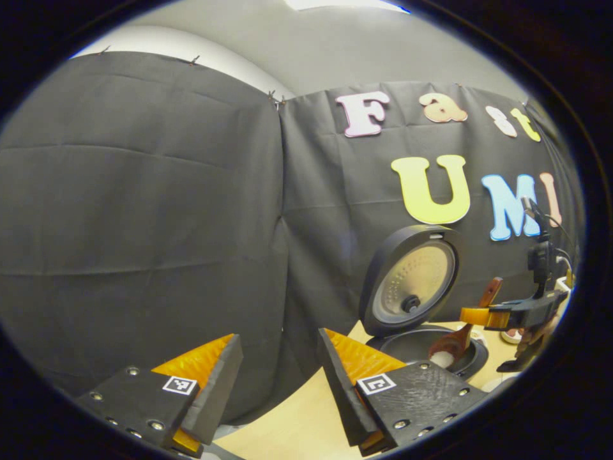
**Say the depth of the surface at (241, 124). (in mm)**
About 801 millimeters

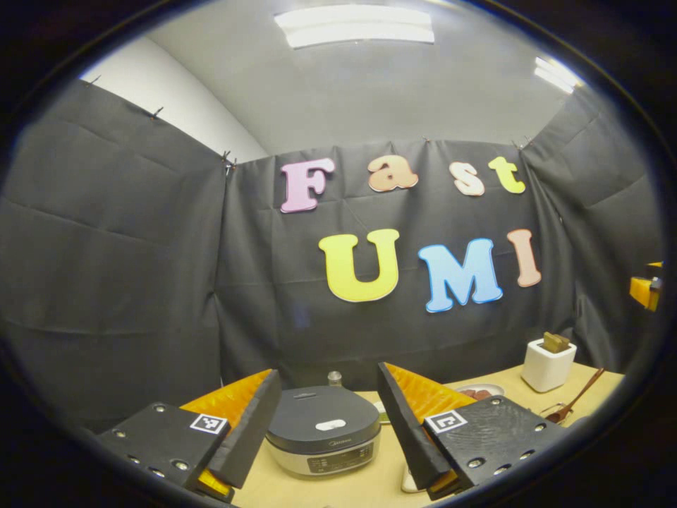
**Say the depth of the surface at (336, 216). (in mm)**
About 1041 millimeters

